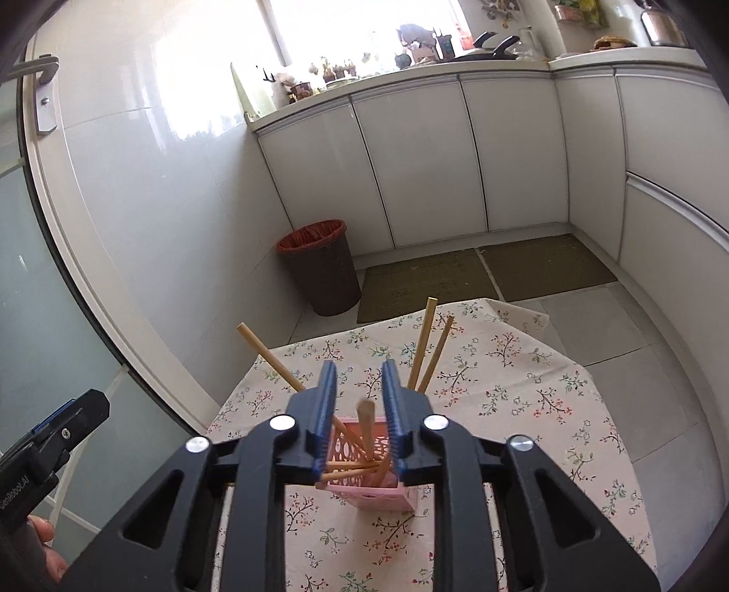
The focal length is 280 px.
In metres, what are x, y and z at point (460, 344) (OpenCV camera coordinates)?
(0.156, 0.067, 0.413)

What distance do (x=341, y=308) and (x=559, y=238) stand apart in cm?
101.1

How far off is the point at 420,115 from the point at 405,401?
103.4 centimetres

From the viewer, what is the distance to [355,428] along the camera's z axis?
0.255 meters

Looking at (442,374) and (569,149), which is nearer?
(442,374)

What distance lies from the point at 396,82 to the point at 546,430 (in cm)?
106.1

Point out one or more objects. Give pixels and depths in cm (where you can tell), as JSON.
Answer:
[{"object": "pink slotted basket", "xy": [365, 474], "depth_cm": 23.5}, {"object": "floral tablecloth", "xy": [501, 392], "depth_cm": 32.8}, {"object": "blurred chopstick", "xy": [366, 426]}]

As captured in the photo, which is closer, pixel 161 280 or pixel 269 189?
pixel 161 280

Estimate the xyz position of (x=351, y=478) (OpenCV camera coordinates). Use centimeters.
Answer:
(-0.7, 16.6, 22.4)

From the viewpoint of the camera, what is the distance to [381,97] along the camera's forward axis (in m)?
0.806

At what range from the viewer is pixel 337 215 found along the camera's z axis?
3.652 ft

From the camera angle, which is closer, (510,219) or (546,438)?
(546,438)

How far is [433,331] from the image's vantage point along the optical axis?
17.51 inches

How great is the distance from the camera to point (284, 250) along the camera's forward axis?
91.7cm

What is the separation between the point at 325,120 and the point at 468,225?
0.700 m

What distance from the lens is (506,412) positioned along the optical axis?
30.1cm

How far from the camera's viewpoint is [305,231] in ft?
3.562

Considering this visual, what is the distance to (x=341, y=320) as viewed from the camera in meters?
1.025
